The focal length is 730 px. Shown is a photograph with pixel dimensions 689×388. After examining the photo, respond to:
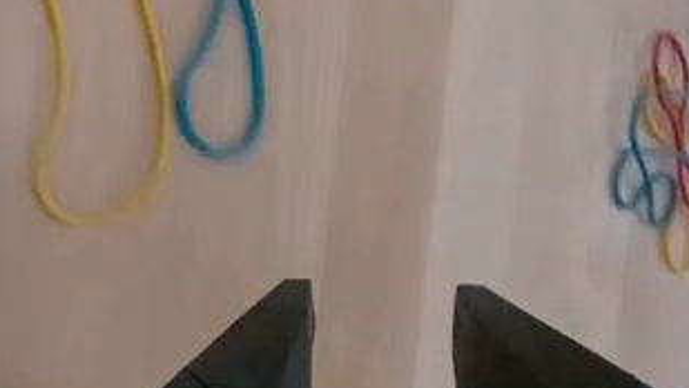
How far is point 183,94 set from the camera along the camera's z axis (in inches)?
7.52

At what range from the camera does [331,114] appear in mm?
226

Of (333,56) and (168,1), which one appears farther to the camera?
(333,56)

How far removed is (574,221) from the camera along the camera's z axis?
322mm

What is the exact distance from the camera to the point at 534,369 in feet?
0.254

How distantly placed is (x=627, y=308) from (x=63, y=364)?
0.277 meters

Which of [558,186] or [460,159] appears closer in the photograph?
[460,159]

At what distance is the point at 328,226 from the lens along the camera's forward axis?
228mm

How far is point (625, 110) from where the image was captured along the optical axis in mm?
345

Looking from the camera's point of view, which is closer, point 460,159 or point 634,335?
point 460,159

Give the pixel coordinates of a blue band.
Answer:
(255,52)

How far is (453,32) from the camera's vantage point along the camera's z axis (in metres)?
0.262

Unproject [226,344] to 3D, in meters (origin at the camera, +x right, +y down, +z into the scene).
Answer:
(-0.013, 0.017, 0.081)

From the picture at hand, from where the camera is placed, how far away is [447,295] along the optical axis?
26.8cm

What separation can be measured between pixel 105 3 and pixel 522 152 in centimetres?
17.9

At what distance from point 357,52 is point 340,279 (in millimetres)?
73

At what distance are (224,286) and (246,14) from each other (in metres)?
0.077

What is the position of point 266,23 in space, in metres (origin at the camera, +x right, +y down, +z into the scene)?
(-0.023, -0.049, 0.207)
